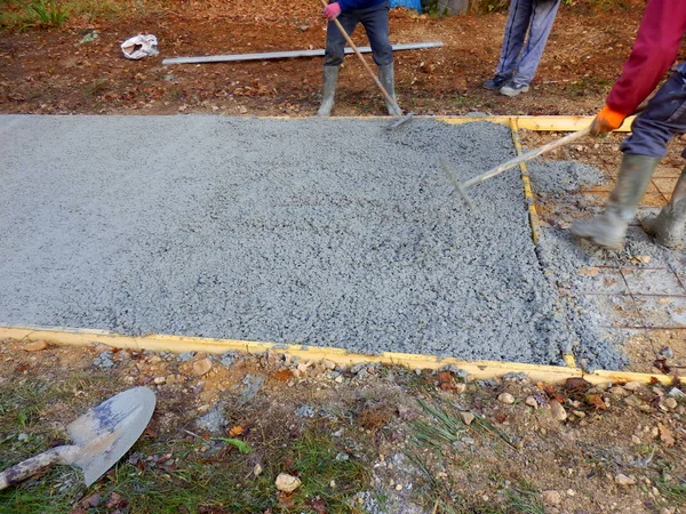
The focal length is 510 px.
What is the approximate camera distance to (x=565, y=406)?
5.78ft

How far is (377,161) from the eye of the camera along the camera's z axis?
115 inches

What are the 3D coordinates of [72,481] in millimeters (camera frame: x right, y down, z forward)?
(-860, 714, 1616)

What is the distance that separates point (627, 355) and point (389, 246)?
1059 mm

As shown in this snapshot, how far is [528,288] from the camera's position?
2.13 meters

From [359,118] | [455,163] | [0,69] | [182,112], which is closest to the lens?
[455,163]

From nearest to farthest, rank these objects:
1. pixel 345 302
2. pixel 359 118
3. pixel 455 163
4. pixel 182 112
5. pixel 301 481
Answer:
1. pixel 301 481
2. pixel 345 302
3. pixel 455 163
4. pixel 359 118
5. pixel 182 112

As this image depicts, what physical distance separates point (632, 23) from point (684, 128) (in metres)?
3.98

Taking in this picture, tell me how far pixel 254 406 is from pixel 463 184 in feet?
4.50

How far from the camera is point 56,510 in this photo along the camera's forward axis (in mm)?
1538

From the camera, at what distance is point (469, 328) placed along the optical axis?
1.99 metres

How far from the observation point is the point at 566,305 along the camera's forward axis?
213 cm

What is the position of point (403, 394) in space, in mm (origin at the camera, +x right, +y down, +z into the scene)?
(214, 490, 1809)

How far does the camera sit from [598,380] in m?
1.81

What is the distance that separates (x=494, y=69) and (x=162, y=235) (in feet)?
11.1

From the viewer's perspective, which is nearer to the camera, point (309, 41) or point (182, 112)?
point (182, 112)

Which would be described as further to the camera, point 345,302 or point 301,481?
point 345,302

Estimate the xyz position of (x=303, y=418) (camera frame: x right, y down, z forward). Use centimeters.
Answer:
(-14, 56, 177)

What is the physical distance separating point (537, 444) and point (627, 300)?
884 mm

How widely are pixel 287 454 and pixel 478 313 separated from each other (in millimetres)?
917

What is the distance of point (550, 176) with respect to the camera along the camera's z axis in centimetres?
288

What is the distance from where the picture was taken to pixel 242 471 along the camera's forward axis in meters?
1.61

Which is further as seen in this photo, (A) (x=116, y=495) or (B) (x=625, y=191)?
(B) (x=625, y=191)
